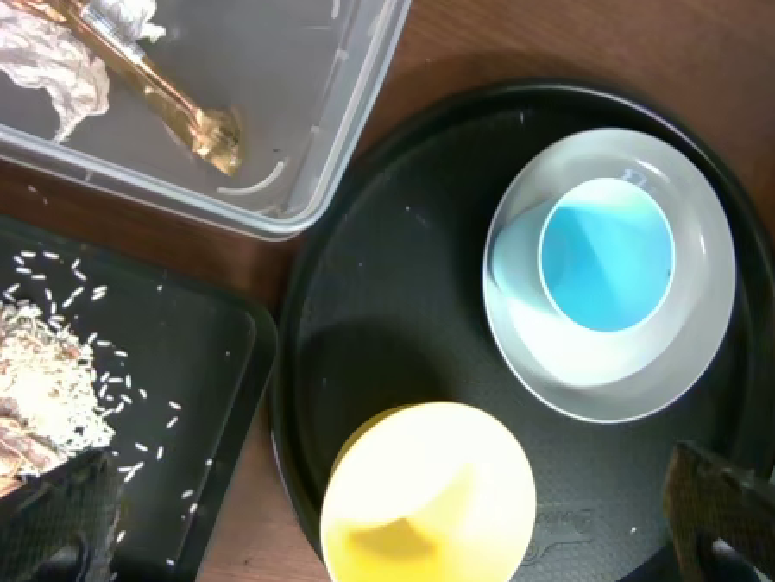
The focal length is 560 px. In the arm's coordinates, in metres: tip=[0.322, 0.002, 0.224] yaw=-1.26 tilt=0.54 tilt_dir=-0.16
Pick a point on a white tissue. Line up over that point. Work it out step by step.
White tissue: at (14, 42)
Spot straight below the gripper: (289, 342)
Error right in the image: about -0.137 m
Error up in the image: about 0.150 m
Image right, in the arm's axes = (cos(yaw), sin(yaw)) = (cos(-1.26), sin(-1.26)) = (0.306, -0.952)
Image up, in the arm's axes = (-sin(yaw), cos(yaw)) = (0.952, 0.306)
Move = error right * image right + error up * image up = -0.137 * (0.306, -0.952) + 0.150 * (0.952, 0.306) = (0.101, 0.176) m
Target = tip + move = (0.322, 0.002) + (0.101, 0.176) = (0.423, 0.178) m
Length of the move = sqrt(0.101^2 + 0.176^2) = 0.203 m
Lined up before moving (within 0.02 m)? 0.203 >= 0.02, so no
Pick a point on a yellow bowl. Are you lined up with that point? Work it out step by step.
Yellow bowl: at (428, 499)
Spot straight below the gripper: (289, 342)
Error right in the image: about 0.085 m
Error up in the image: about -0.098 m
Image right, in the arm's axes = (cos(yaw), sin(yaw)) = (cos(-1.26), sin(-1.26)) = (0.306, -0.952)
Image up, in the arm's axes = (-sin(yaw), cos(yaw)) = (0.952, 0.306)
Move = error right * image right + error up * image up = 0.085 * (0.306, -0.952) + (-0.098) * (0.952, 0.306) = (-0.067, -0.111) m
Target = tip + move = (0.322, 0.002) + (-0.067, -0.111) = (0.255, -0.109) m
Length of the move = sqrt((-0.067)^2 + (-0.111)^2) = 0.130 m
Lined up (within 0.02 m)? 0.130 >= 0.02, so no
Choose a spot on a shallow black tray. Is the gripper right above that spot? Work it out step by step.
Shallow black tray: at (387, 339)
Spot straight below the gripper: (289, 342)
Error right in the image: about 0.059 m
Error up in the image: about 0.001 m
Image right, in the arm's axes = (cos(yaw), sin(yaw)) = (cos(-1.26), sin(-1.26)) = (0.306, -0.952)
Image up, in the arm's axes = (-sin(yaw), cos(yaw)) = (0.952, 0.306)
Move = error right * image right + error up * image up = 0.059 * (0.306, -0.952) + 0.001 * (0.952, 0.306) = (0.019, -0.056) m
Target = tip + move = (0.322, 0.002) + (0.019, -0.056) = (0.341, -0.054) m
Length of the move = sqrt(0.019^2 + (-0.056)^2) = 0.059 m
Lined up (within 0.02 m)? 0.059 >= 0.02, so no
